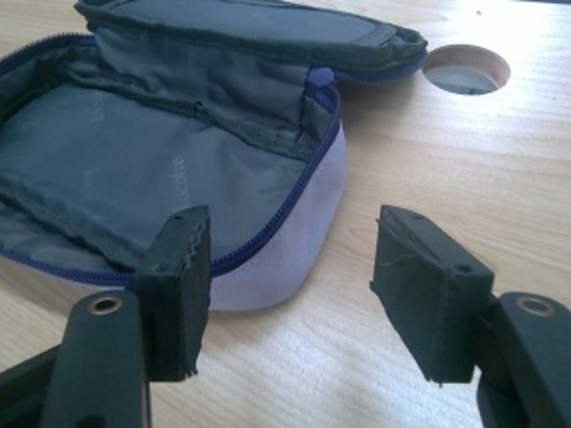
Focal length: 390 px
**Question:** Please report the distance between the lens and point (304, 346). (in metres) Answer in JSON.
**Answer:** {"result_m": 0.152}

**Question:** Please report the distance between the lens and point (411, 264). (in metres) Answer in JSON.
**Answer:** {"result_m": 0.087}

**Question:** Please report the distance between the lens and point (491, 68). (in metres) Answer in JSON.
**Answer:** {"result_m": 0.251}

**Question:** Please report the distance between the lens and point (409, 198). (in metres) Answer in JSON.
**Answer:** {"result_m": 0.190}

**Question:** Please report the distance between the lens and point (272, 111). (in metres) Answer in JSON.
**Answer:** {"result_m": 0.205}

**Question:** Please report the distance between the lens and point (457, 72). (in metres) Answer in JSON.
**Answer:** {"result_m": 0.252}

